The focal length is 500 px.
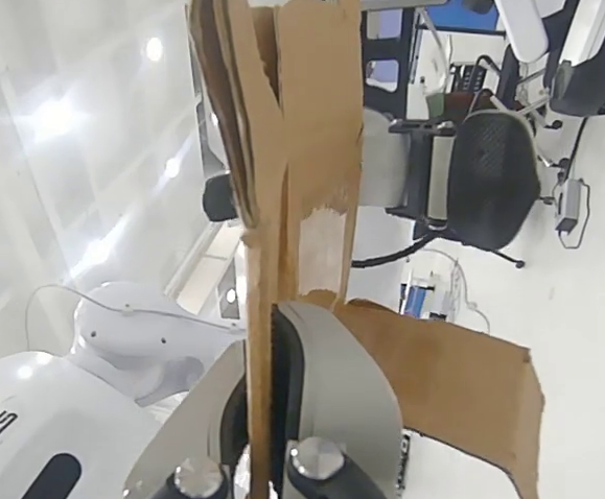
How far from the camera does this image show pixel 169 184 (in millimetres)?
6509

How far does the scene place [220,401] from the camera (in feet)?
0.332

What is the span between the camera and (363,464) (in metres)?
0.091

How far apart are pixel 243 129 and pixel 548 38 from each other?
107.06 inches

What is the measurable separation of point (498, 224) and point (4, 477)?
31.3cm

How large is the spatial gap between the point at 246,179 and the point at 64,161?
561.2 cm

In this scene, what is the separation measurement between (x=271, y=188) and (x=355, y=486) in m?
0.061

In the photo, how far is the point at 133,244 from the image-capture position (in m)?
6.178

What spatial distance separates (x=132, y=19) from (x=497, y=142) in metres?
6.080

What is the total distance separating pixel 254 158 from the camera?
4.02 inches

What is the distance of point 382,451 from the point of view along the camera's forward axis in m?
0.093

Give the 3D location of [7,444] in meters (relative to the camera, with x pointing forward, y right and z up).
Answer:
(0.289, -0.187, -0.122)

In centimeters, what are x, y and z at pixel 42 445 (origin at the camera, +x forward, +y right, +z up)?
(30.5, -17.2, -12.9)

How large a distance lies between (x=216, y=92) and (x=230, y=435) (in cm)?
6.7

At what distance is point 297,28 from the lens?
0.395 feet

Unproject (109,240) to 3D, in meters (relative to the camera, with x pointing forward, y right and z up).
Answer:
(5.804, -2.205, 0.140)

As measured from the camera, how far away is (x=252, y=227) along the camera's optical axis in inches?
4.08

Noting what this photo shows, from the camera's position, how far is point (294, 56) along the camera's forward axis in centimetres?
12.0
